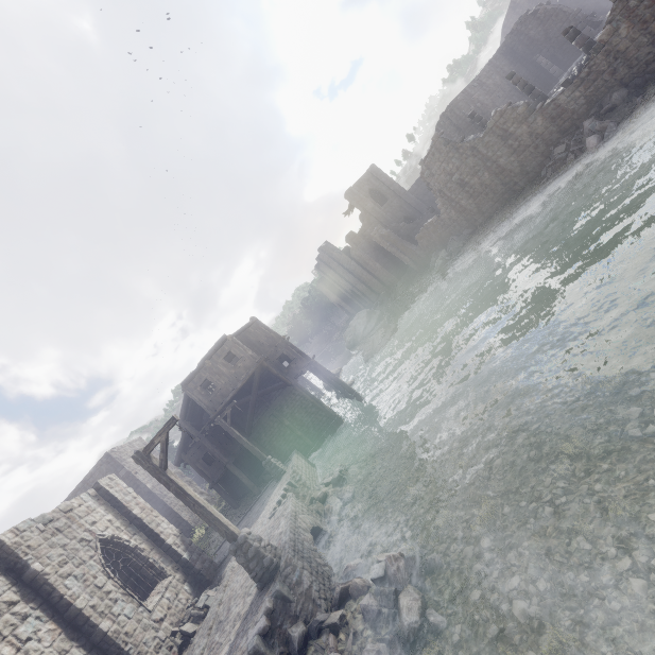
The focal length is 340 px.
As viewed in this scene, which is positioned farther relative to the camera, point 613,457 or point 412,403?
point 412,403

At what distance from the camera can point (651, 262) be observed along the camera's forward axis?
846cm

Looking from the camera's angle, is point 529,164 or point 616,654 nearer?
point 616,654

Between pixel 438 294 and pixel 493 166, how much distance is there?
32.7 feet

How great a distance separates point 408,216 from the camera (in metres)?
45.3

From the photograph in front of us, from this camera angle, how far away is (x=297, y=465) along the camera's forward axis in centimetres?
1754

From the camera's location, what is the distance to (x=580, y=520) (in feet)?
17.3

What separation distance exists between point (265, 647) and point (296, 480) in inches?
361

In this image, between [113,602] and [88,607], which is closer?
[88,607]

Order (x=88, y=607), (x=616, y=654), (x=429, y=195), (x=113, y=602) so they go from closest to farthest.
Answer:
(x=616, y=654)
(x=88, y=607)
(x=113, y=602)
(x=429, y=195)

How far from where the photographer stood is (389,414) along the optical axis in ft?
56.2

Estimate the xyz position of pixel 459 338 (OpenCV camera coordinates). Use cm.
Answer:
(651, 50, 1686)

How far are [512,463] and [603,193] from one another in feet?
41.6

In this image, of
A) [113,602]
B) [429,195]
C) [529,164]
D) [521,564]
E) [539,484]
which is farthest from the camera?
[429,195]

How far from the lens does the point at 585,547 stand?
16.1ft

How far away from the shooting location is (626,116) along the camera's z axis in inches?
608

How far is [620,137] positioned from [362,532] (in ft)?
63.2

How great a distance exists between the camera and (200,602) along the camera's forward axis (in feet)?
41.0

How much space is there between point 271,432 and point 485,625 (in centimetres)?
2065

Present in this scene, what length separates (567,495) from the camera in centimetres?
579

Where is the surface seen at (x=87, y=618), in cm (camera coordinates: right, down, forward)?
(-698, 845, 997)

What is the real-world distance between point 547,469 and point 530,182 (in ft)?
73.0

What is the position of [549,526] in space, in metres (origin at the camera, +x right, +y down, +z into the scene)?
(3.63, 3.24, 5.64)
